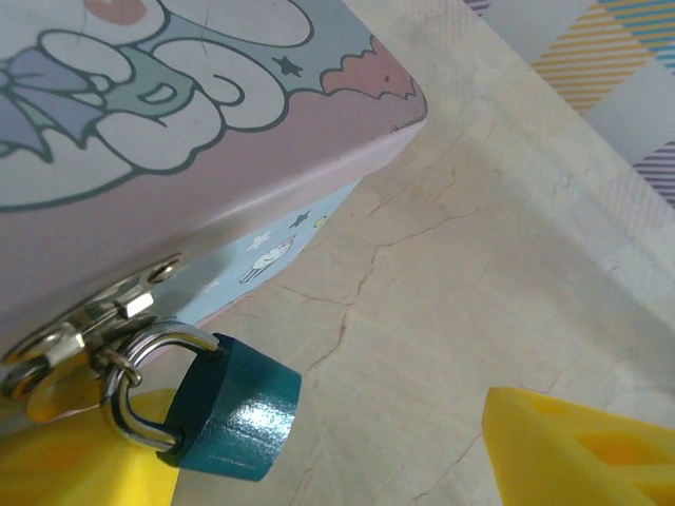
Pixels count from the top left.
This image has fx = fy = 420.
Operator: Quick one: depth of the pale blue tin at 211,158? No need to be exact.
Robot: approximately 6 cm
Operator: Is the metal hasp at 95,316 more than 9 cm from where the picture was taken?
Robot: no
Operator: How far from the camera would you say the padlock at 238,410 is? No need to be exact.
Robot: approximately 7 cm
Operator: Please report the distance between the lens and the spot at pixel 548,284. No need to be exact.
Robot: approximately 23 cm
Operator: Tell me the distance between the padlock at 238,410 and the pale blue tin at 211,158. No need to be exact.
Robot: approximately 4 cm
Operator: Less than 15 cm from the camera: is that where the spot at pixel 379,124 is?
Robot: yes
